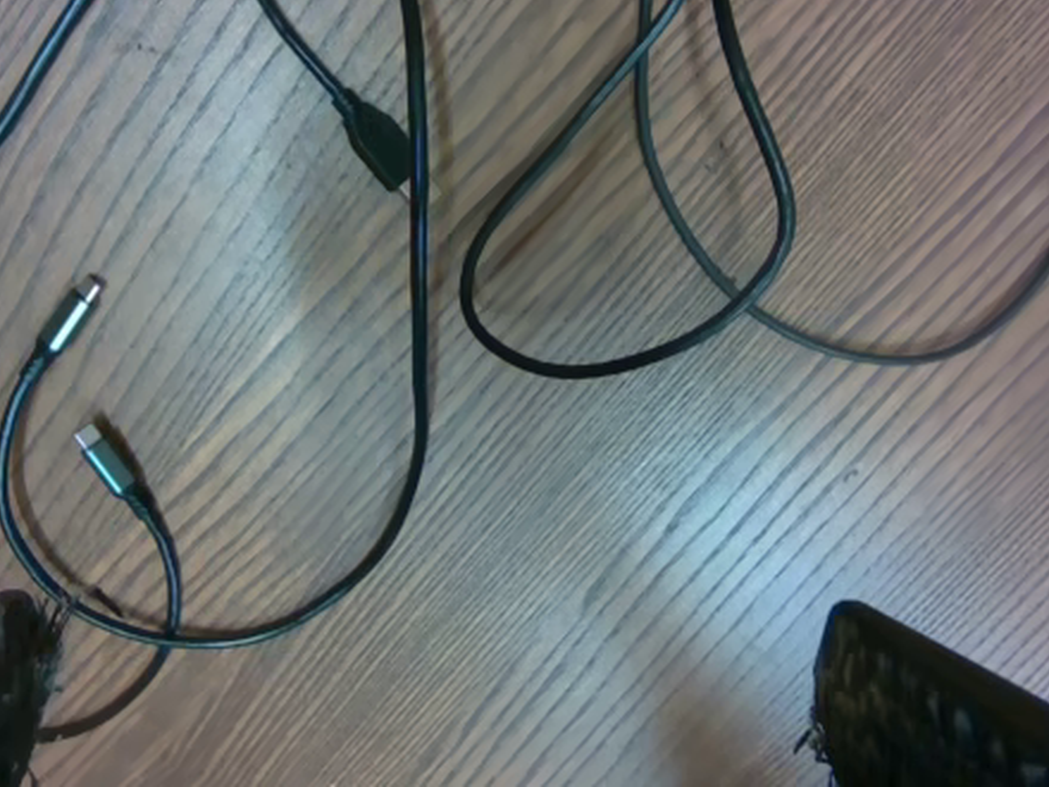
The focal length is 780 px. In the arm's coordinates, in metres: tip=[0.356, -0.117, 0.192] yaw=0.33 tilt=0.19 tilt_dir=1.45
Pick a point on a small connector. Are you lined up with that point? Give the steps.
Small connector: pixel (75, 308)
Going straight down, the gripper lands at: (404, 310)
Error right in the image ≈ -0.117 m
Error up in the image ≈ 0.002 m
Image right, in the arm's axes = (cos(yaw), sin(yaw)) = (cos(0.33), sin(0.33)) = (0.946, 0.324)
Image up, in the arm's axes = (-sin(yaw), cos(yaw)) = (-0.324, 0.946)
Move = error right × image right + error up × image up = -0.117 × (0.946, 0.324) + 0.002 × (-0.324, 0.946) = (-0.111, -0.036) m
Goal = tip + move = (0.356, -0.117) + (-0.111, -0.036) = (0.245, -0.153) m
Distance to move = √((-0.111)² + (-0.036)²) = 0.117 m
Lined up (within 0.02 m)? 0.117 ≥ 0.02, so no
